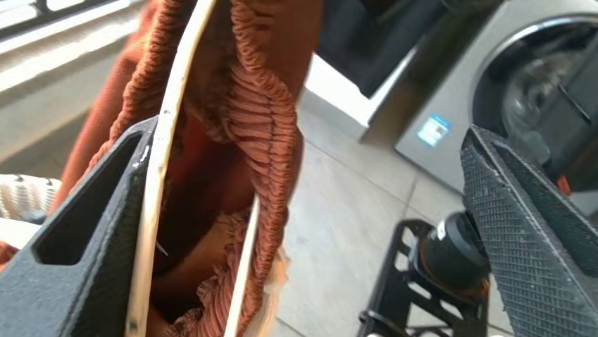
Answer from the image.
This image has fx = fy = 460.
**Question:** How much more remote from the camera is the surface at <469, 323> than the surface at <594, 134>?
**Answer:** 17.4 centimetres

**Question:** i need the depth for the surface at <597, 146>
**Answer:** 39.5 centimetres

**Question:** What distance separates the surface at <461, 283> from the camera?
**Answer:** 55.3 centimetres

